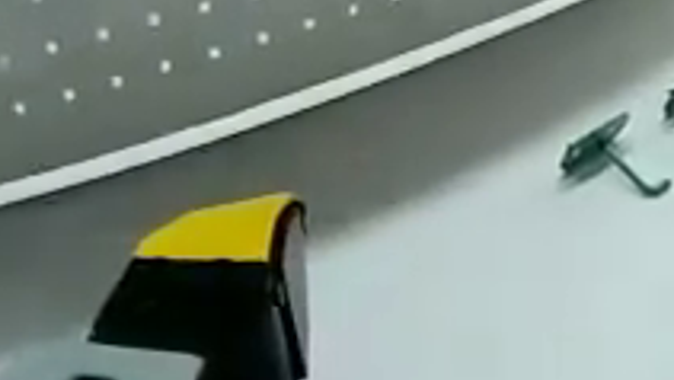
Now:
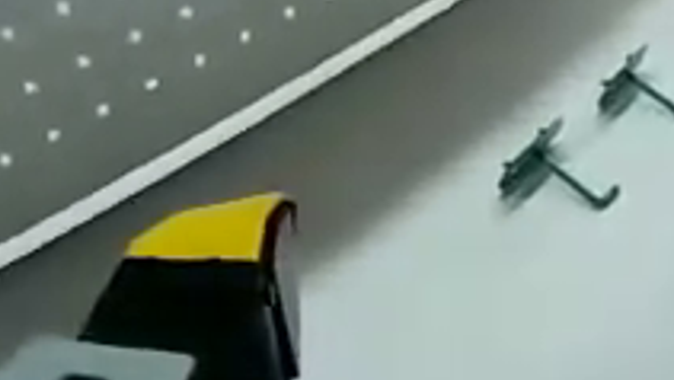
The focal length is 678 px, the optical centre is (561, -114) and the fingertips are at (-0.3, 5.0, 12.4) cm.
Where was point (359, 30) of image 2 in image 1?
[434, 32]
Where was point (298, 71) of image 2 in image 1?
[371, 61]
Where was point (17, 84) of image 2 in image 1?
[92, 30]
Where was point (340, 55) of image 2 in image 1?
[417, 51]
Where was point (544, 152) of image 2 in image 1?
[607, 142]
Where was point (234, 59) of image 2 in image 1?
[298, 42]
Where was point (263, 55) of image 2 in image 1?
[328, 42]
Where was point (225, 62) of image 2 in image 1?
[288, 43]
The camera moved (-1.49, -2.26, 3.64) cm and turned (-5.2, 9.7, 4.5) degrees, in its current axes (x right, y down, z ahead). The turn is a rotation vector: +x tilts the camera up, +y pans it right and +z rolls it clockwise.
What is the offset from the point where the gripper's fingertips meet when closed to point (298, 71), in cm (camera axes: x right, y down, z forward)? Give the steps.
In image 1: (371, 61)
Lens distortion: too large to triangulate
Depth ≈ 31.5 cm
Right of the camera ≈ -13.3 cm
Down from the camera ≈ 9.3 cm
From the fingertips = (right, down, depth) - fingertips = (-13.3, 9.3, 31.5) - (-0.3, 5.0, 12.4) = (-13.0, 4.3, 19.1) cm
If I closed now, would that point be between the fingertips? no
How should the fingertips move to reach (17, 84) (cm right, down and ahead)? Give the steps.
In image 1: (92, 30)
Lens distortion: too large to triangulate
Depth ≈ 18.7 cm
Right of the camera ≈ -20.7 cm
Down from the camera ≈ 7.5 cm
From the fingertips = (right, down, depth) - fingertips = (-20.7, 7.5, 18.7) - (-0.3, 5.0, 12.4) = (-20.4, 2.5, 6.3) cm
If I closed now, would that point be between the fingertips? no
